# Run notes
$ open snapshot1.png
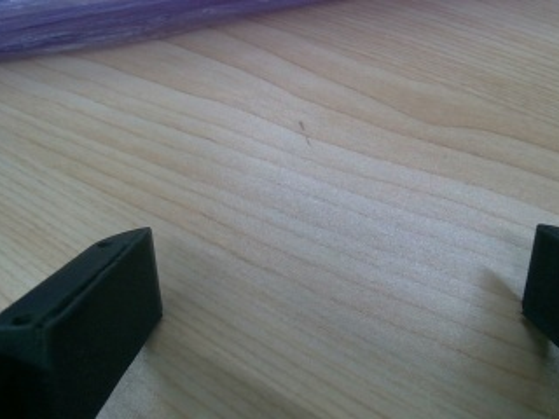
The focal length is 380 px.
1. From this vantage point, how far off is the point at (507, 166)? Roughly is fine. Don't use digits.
one hundred eleven millimetres
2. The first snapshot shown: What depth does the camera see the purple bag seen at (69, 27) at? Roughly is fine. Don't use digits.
one hundred fifty-two millimetres
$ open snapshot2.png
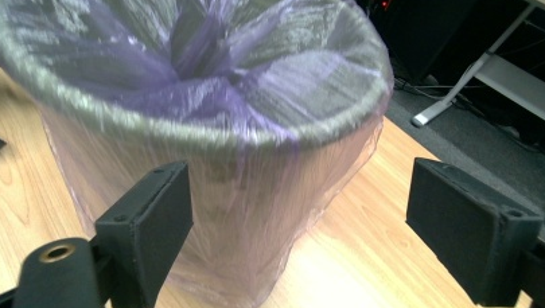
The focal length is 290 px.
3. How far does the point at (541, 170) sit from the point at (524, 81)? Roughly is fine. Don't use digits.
five hundred sixteen millimetres
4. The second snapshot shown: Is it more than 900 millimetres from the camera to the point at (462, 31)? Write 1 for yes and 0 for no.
1
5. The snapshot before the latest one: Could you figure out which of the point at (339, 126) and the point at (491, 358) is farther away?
the point at (339, 126)
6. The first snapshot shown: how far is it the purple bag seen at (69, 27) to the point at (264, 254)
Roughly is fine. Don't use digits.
one hundred twenty-three millimetres
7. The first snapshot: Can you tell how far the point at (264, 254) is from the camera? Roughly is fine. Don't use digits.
one hundred four millimetres
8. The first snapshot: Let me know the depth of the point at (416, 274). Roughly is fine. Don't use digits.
ninety-eight millimetres
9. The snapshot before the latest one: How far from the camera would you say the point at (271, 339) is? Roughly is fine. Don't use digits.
ninety-three millimetres
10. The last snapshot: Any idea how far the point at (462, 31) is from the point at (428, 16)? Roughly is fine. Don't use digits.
one hundred ninety-three millimetres
